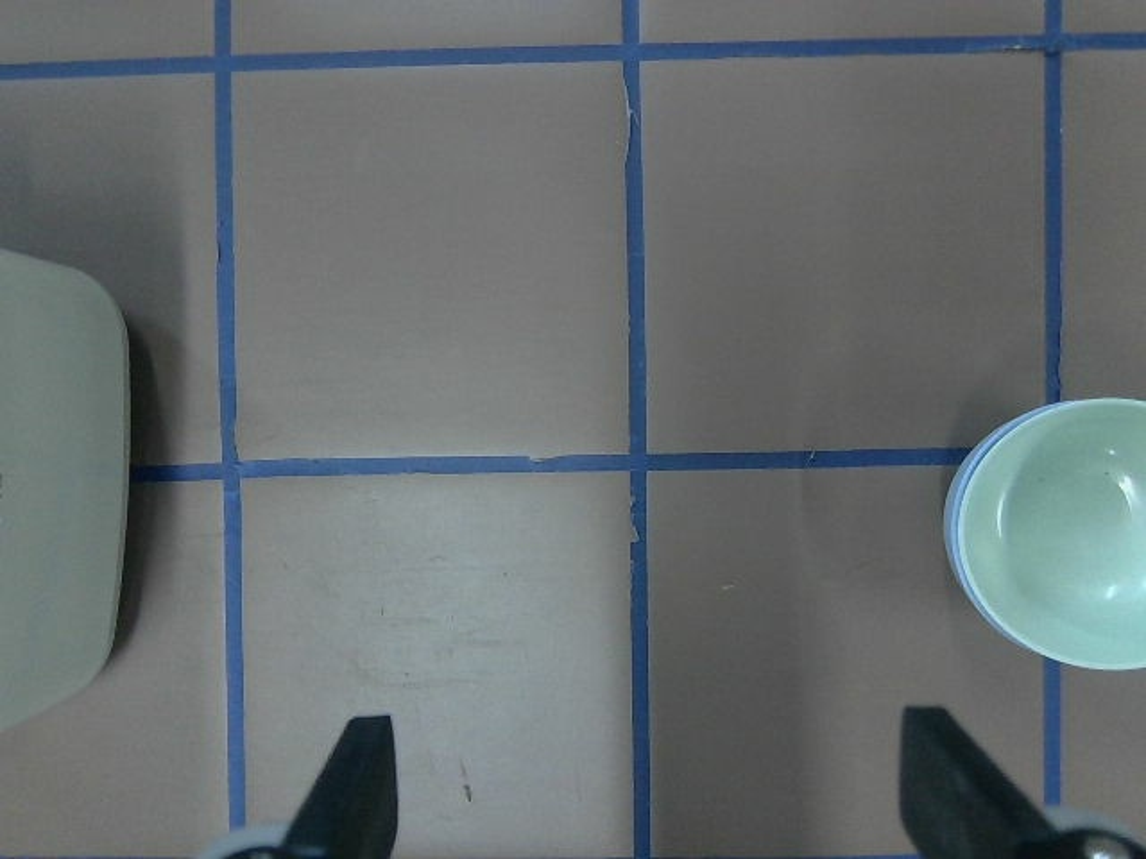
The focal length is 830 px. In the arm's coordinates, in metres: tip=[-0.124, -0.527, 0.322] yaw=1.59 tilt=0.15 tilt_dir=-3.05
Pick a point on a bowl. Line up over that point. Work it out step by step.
Bowl: pixel (1044, 518)
Spot straight below the gripper: (611, 548)
Offset right in the picture ≈ 0.250 m
Offset up in the picture ≈ 0.014 m
Picture right, in the arm's axes = (cos(yaw), sin(yaw)) = (cos(1.59), sin(1.59)) = (-0.019, 1.000)
Picture up, in the arm's axes = (-sin(yaw), cos(yaw)) = (-1.000, -0.019)
Move = offset right × picture right + offset up × picture up = 0.250 × (-0.019, 1.000) + 0.014 × (-1.000, -0.019) = (-0.019, 0.250) m
New position = tip + move = (-0.124, -0.527) + (-0.019, 0.250) = (-0.143, -0.277) m
Distance to move = √((-0.019)² + 0.250²) = 0.251 m
Already lined up (within 0.02 m)? 0.251 ≥ 0.02, so no
